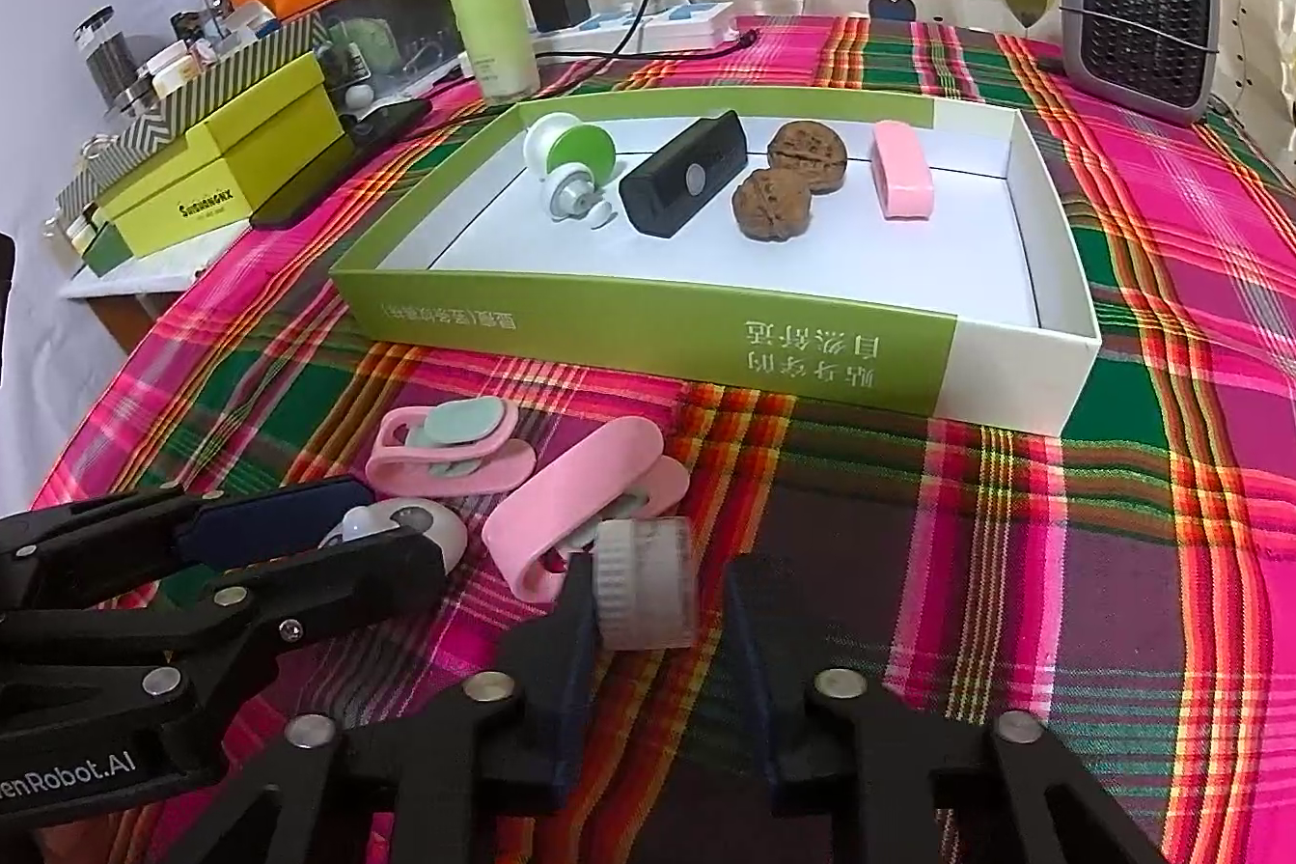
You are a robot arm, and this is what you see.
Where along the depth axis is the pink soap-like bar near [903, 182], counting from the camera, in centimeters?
18.6 cm

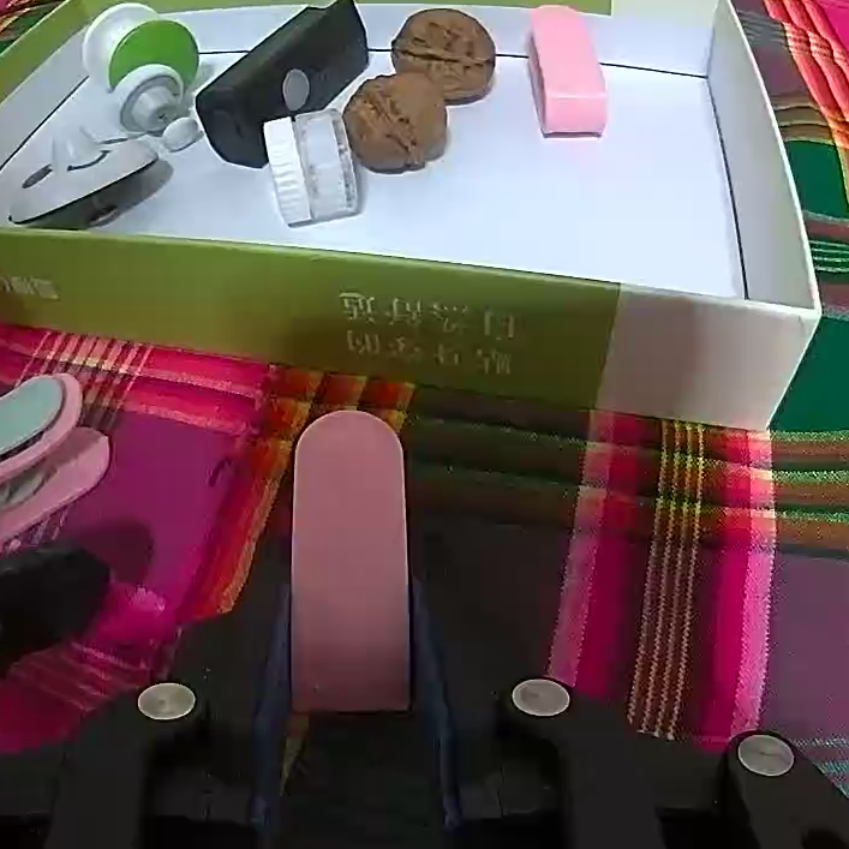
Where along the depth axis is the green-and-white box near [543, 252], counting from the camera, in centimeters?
17.3 cm

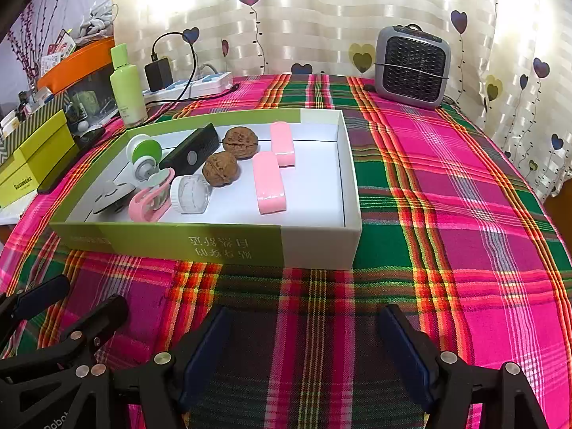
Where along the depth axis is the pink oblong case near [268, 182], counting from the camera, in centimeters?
14.9 cm

